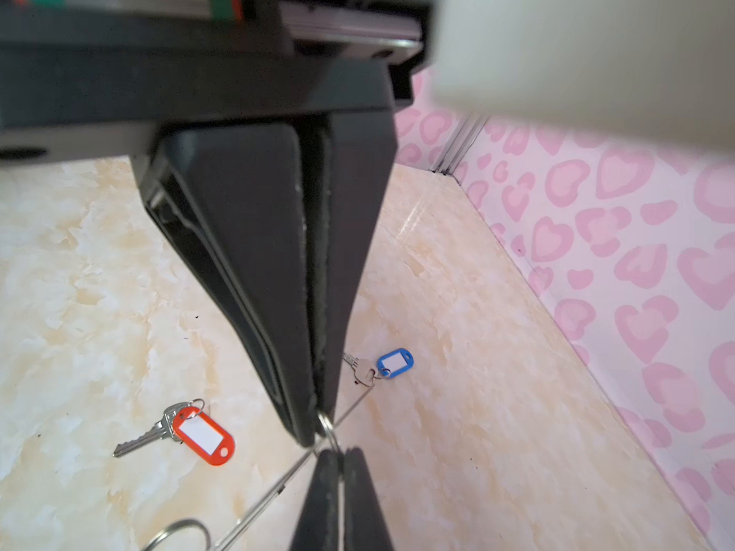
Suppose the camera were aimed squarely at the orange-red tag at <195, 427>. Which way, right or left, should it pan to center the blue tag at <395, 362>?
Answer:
Right.
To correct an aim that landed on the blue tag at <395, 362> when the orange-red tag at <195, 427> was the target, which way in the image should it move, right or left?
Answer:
Left.
